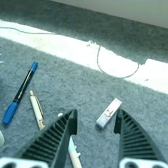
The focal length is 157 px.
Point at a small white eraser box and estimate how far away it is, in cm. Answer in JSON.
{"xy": [108, 112], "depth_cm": 27.8}
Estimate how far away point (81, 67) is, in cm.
34.8
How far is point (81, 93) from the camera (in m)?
0.315
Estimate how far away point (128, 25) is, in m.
0.419
